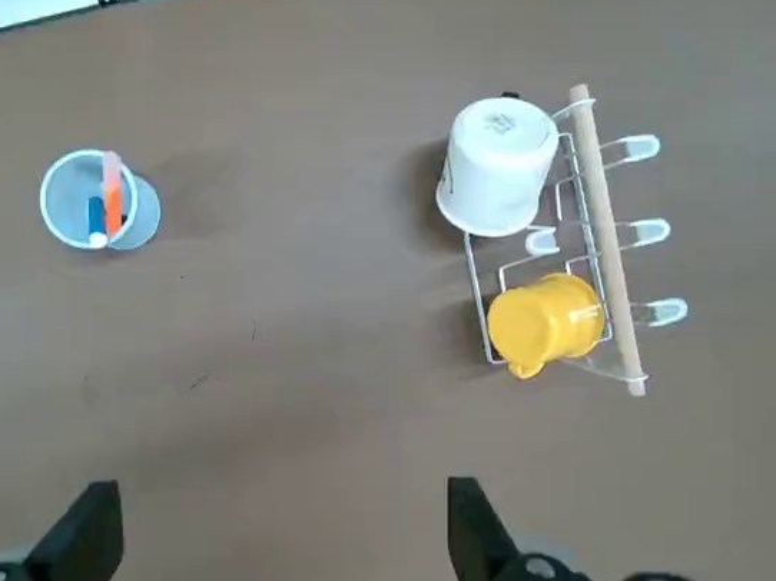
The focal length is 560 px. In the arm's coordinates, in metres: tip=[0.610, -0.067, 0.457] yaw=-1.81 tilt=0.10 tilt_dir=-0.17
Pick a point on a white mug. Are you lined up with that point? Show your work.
White mug: at (504, 140)
Spot straight below the gripper: (316, 331)
Gap right in the image ≈ 0.155 m
Gap up in the image ≈ 0.167 m
Image right, in the arm's axes = (cos(yaw), sin(yaw)) = (cos(-1.81), sin(-1.81)) = (-0.237, -0.972)
Image up, in the arm's axes = (-sin(yaw), cos(yaw)) = (0.972, -0.237)
Move = gap right × image right + gap up × image up = 0.155 × (-0.237, -0.972) + 0.167 × (0.972, -0.237) = (0.126, -0.190) m
Target = tip + move = (0.610, -0.067) + (0.126, -0.190) = (0.736, -0.257) m
Length of the move = √(0.126² + (-0.190)²) = 0.228 m
Lined up (within 0.02 m)? 0.228 ≥ 0.02, so no
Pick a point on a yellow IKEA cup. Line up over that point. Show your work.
Yellow IKEA cup: at (544, 321)
Spot straight below the gripper: (316, 331)
Gap right in the image ≈ 0.186 m
Gap up in the image ≈ 0.023 m
Image right, in the arm's axes = (cos(yaw), sin(yaw)) = (cos(-1.81), sin(-1.81)) = (-0.237, -0.972)
Image up, in the arm's axes = (-sin(yaw), cos(yaw)) = (0.972, -0.237)
Move = gap right × image right + gap up × image up = 0.186 × (-0.237, -0.972) + 0.023 × (0.972, -0.237) = (-0.022, -0.186) m
Target = tip + move = (0.610, -0.067) + (-0.022, -0.186) = (0.588, -0.253) m
Length of the move = √((-0.022)² + (-0.186)²) = 0.187 m
Lined up already (within 0.02 m)? 0.187 ≥ 0.02, so no
